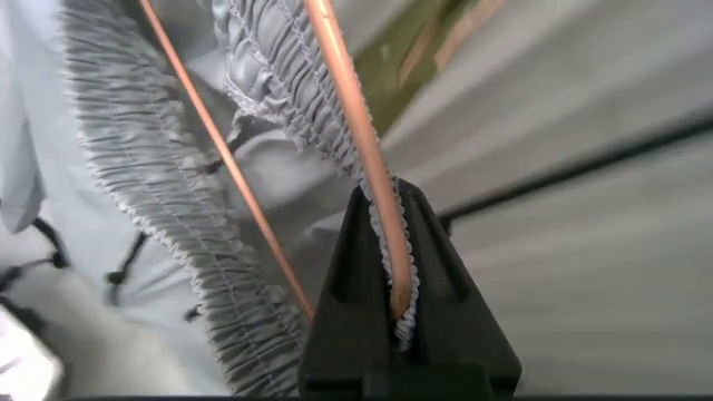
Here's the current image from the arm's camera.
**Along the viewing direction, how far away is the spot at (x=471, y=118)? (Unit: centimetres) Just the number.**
102.5

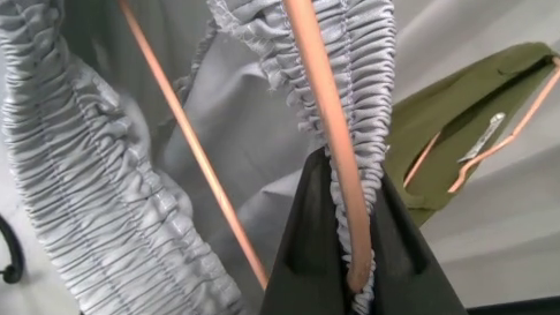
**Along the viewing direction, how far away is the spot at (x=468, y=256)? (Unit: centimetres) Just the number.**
101.1

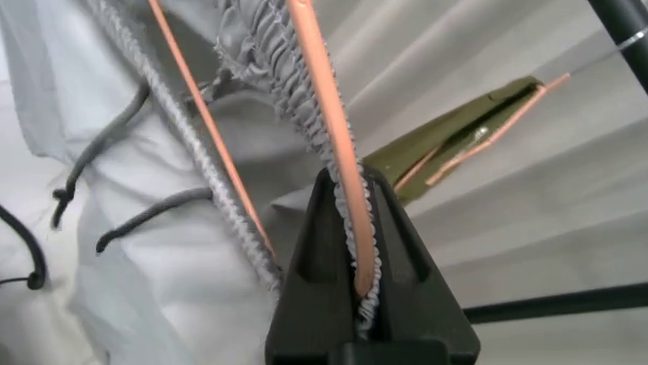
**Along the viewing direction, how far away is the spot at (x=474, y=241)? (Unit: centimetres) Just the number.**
102.4

